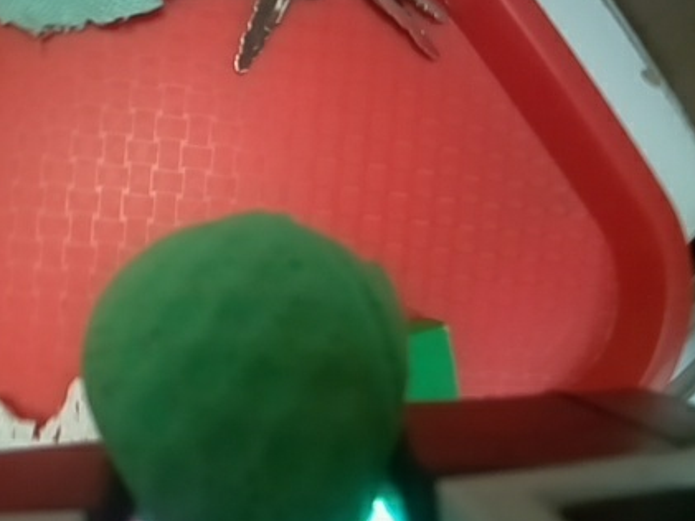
For this image, is the camera closer to pixel (682, 56) or not, when compared with pixel (296, 2)?
1. Yes
2. No
2.
Checking: how far is pixel (350, 33) from my camera right now?
1. 107mm
2. 180mm
2.
is pixel (548, 192) further away than 100mm from cam
1. No
2. Yes
2.
Pixel (43, 132) or pixel (619, 315): which one is nearer the camera?
1. pixel (619, 315)
2. pixel (43, 132)
2.
What's the distance to pixel (629, 200) from the camera position?
1. 305mm
2. 192mm
2.
how far is it pixel (619, 315) to pixel (296, 2)
1. 34mm
2. 157mm
3. 16mm
4. 73mm
2.
